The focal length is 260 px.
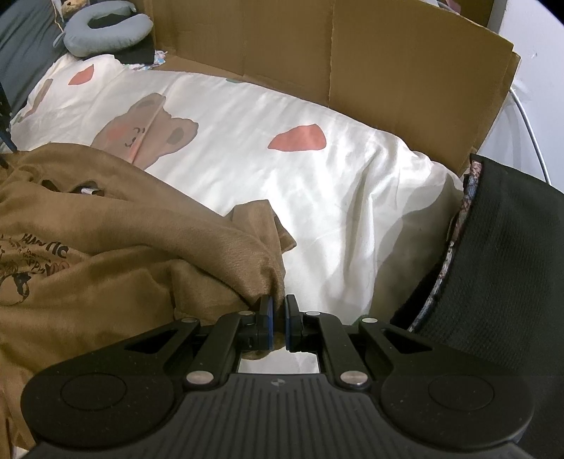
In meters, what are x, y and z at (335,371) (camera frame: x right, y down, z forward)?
(0.013, 0.032, 0.057)

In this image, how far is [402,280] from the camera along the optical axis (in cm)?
19.9

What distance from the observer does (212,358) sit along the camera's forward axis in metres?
0.06

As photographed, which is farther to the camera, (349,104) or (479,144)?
(349,104)

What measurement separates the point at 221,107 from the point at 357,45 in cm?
21.2

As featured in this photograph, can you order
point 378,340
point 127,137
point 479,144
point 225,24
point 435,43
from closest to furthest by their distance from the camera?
point 378,340, point 435,43, point 479,144, point 127,137, point 225,24

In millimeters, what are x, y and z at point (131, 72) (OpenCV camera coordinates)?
(-335, -381, 430)

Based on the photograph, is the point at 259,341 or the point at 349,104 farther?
the point at 349,104

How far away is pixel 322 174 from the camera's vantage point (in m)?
0.27

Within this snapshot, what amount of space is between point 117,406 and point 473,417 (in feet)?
0.25

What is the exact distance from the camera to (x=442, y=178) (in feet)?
0.84

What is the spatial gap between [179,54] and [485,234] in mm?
762

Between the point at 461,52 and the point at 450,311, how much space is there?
265 mm

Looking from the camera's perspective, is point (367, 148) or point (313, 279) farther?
point (367, 148)

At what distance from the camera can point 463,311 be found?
107 millimetres

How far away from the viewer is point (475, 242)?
122 millimetres

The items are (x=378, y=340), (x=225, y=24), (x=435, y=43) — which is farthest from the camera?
(x=225, y=24)

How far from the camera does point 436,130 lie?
0.27m

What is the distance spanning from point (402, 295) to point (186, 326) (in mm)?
171

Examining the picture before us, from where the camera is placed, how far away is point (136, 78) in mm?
411

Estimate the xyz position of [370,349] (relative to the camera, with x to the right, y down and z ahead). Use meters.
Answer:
(0.027, 0.033, 0.071)

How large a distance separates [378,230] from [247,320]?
16.6 centimetres

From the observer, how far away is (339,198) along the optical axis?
9.84 inches
